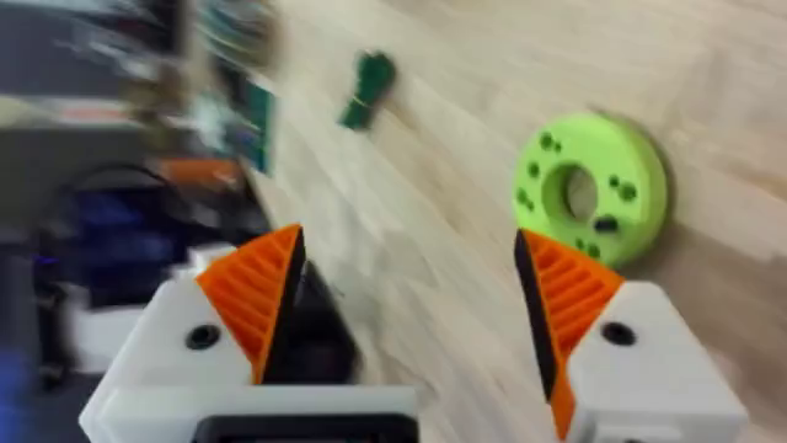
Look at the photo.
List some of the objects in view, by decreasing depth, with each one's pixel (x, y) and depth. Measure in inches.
green cable bundle: [376, 71], 17.4 in
lime green ring: [628, 174], 8.7 in

